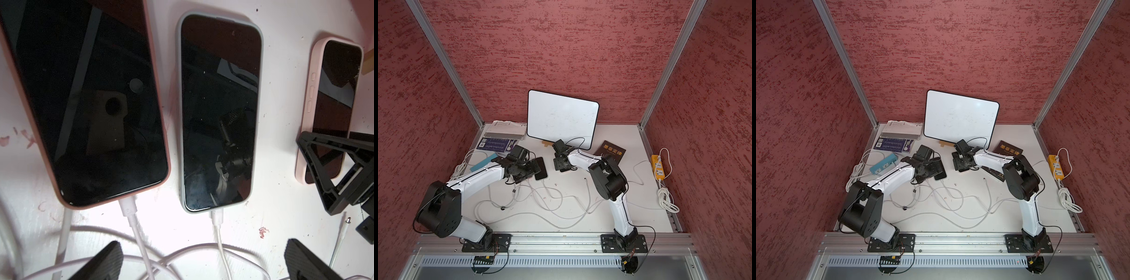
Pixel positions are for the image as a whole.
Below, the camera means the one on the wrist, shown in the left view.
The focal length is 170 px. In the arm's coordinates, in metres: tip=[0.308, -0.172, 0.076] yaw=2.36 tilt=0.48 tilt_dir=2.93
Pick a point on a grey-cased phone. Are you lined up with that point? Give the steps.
Grey-cased phone: pixel (219, 113)
Spot straight below the gripper: (174, 195)
Gap right in the image ≈ 0.040 m
Gap up in the image ≈ 0.068 m
Image right, in the arm's axes = (cos(yaw), sin(yaw)) = (cos(2.36), sin(2.36)) = (-0.710, 0.704)
Image up, in the arm's axes = (-sin(yaw), cos(yaw)) = (-0.704, -0.710)
Move = gap right × image right + gap up × image up = 0.040 × (-0.710, 0.704) + 0.068 × (-0.704, -0.710) = (-0.076, -0.020) m
Goal = tip + move = (0.308, -0.172) + (-0.076, -0.020) = (0.232, -0.192) m
Distance to move = √((-0.076)² + (-0.020)²) = 0.079 m
Lined up (within 0.02 m)? 0.079 ≥ 0.02, so no
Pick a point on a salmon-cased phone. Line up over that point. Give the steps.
Salmon-cased phone: pixel (80, 105)
Spot straight below the gripper: (174, 195)
Gap right in the image ≈ -0.058 m
Gap up in the image ≈ 0.073 m
Image right, in the arm's axes = (cos(yaw), sin(yaw)) = (cos(2.36), sin(2.36)) = (-0.710, 0.704)
Image up, in the arm's axes = (-sin(yaw), cos(yaw)) = (-0.704, -0.710)
Move = gap right × image right + gap up × image up = -0.058 × (-0.710, 0.704) + 0.073 × (-0.704, -0.710) = (-0.010, -0.093) m
Goal = tip + move = (0.308, -0.172) + (-0.010, -0.093) = (0.298, -0.265) m
Distance to move = √((-0.010)² + (-0.093)²) = 0.094 m
Lined up before the move (within 0.02 m)? 0.094 ≥ 0.02, so no
